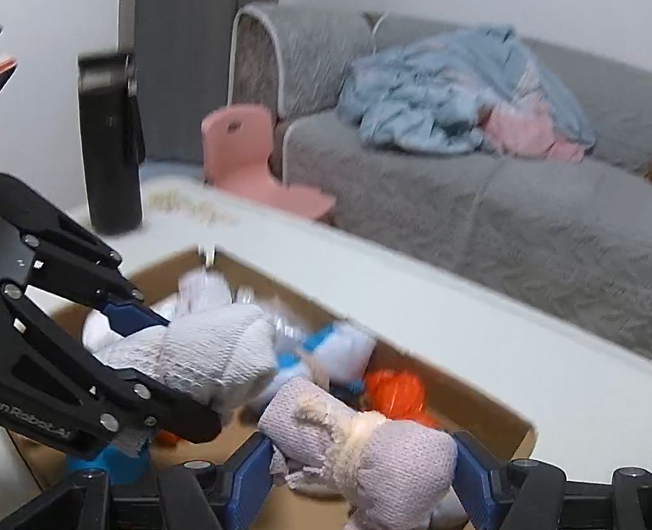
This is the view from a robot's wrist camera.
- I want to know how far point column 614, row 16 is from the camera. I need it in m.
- 1.288 meters.
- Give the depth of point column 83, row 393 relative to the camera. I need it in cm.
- 14.3 centimeters.
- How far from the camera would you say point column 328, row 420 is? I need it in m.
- 0.128 meters.
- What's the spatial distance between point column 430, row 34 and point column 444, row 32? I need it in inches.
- 2.1 inches.
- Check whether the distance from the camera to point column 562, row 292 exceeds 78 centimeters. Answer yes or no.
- Yes.
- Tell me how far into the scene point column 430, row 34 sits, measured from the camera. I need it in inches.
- 62.6 inches.
